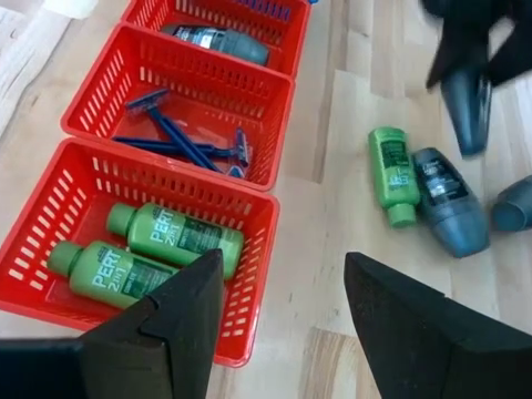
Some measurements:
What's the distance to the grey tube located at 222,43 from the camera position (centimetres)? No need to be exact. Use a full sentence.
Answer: The grey tube located at 222,43 has a depth from the camera of 32 centimetres.
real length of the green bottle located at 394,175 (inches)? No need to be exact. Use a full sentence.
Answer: A ruler laid along the green bottle located at 394,175 would read about 4 inches.
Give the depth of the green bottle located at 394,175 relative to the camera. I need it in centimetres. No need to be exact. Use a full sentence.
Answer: Along the camera's viewing axis, the green bottle located at 394,175 is 33 centimetres out.
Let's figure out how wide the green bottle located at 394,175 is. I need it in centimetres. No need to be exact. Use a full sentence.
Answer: From the image, the width of the green bottle located at 394,175 is estimated at 4 centimetres.
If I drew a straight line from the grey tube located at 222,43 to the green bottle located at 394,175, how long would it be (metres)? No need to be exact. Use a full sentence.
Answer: The real-world distance between the grey tube located at 222,43 and the green bottle located at 394,175 is approximately 0.20 metres.
